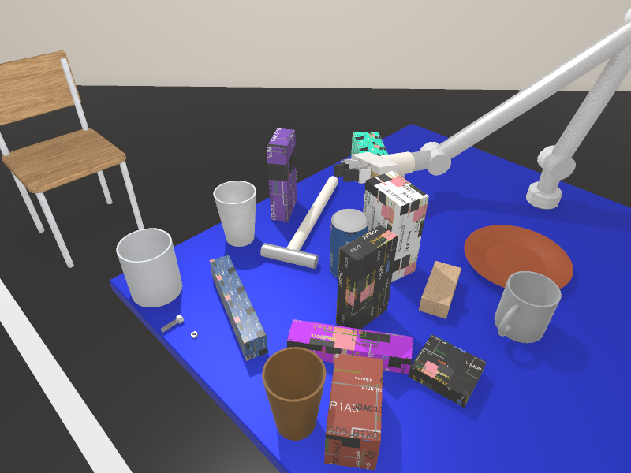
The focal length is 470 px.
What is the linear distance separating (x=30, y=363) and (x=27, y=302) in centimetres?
197.7

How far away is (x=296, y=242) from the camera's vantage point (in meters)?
0.93

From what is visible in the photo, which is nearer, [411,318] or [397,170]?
[411,318]

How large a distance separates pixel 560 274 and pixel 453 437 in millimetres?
410

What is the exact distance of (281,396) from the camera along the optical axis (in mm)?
652

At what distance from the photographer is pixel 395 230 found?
0.80m

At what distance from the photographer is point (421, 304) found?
31.86 inches

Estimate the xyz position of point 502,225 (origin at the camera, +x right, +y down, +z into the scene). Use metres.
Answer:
(0.392, -0.024, 0.983)

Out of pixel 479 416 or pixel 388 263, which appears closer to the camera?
pixel 479 416

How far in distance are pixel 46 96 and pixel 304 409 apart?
7.367 ft

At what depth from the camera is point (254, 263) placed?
91.3 centimetres

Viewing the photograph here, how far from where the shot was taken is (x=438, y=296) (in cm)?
80.0

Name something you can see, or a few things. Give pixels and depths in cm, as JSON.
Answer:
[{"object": "box", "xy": [352, 344], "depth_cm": 71.5}]

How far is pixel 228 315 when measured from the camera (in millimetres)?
802

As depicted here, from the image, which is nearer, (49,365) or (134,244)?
(49,365)

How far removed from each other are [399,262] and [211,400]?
1.16 m

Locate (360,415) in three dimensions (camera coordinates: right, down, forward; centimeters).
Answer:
(5.5, 22.3, 58.4)

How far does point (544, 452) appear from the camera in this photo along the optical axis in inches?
24.64
